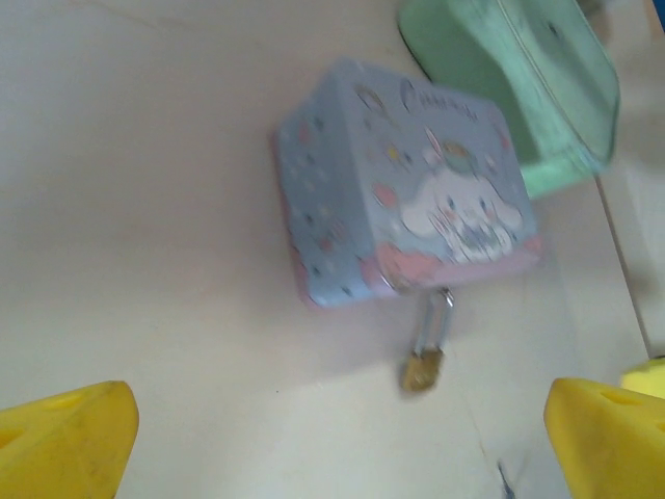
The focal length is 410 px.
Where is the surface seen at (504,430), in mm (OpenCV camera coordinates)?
(143, 152, 338)

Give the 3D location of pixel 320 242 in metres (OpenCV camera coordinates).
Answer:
(-0.007, -0.003, 0.229)

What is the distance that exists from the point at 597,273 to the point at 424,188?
44.6cm

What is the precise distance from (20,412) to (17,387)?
0.356ft

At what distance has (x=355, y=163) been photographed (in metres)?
0.201

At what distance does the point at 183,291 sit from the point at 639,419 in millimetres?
189

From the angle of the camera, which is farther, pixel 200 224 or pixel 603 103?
pixel 603 103

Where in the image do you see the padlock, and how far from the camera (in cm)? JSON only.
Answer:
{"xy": [421, 369], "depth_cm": 27.2}

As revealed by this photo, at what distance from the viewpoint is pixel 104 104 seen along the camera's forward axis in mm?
207

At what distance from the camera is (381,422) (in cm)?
26.3

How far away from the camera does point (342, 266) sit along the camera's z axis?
0.216 m

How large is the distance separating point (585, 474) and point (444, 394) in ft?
0.774

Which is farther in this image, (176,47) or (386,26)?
(386,26)

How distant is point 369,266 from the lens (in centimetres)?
19.8

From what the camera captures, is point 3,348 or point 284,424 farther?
point 284,424

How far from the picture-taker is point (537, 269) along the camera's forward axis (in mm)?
446

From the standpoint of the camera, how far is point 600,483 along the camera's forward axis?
0.076m

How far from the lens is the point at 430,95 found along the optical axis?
26.0 cm
